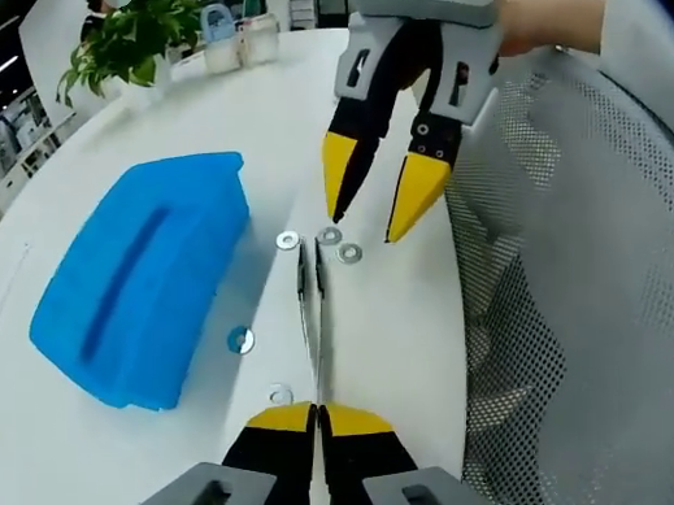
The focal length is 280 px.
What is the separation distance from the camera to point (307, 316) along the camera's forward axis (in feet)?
0.503

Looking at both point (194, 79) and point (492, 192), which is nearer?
point (492, 192)

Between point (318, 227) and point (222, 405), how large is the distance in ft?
0.434

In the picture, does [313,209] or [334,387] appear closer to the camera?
[334,387]

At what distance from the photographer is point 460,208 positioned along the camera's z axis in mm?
224

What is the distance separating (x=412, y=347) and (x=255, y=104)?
392mm

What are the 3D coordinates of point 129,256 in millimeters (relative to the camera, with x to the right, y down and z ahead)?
(-171, 0, 179)

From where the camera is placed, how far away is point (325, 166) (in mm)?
144

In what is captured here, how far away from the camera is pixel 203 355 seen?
0.453ft

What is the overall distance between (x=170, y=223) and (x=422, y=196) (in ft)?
0.651

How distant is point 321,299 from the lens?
15.7 centimetres

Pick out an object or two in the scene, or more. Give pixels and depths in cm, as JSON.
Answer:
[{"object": "tweezers", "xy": [320, 282], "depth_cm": 16.3}]

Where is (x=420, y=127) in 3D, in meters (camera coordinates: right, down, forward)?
(0.040, -0.060, 0.117)

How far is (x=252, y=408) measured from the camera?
12.1cm

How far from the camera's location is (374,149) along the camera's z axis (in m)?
0.151

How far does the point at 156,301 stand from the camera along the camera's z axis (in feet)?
0.339

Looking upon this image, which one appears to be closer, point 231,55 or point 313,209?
point 313,209

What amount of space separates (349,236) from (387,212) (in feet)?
0.124
